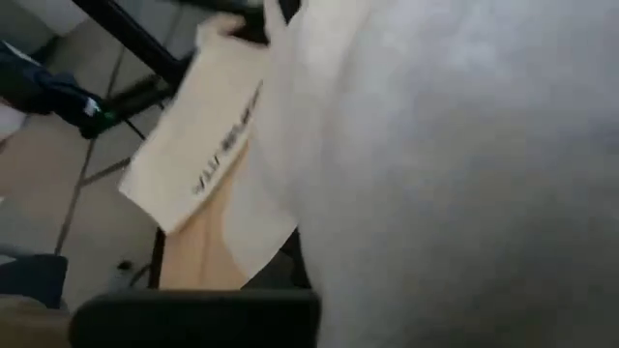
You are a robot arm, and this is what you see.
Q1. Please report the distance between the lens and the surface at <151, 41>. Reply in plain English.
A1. Estimated at 51.0 centimetres.

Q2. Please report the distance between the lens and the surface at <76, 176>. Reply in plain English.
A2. Estimated at 232.1 centimetres.

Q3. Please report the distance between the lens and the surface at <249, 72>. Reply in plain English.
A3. Estimated at 47.3 centimetres.

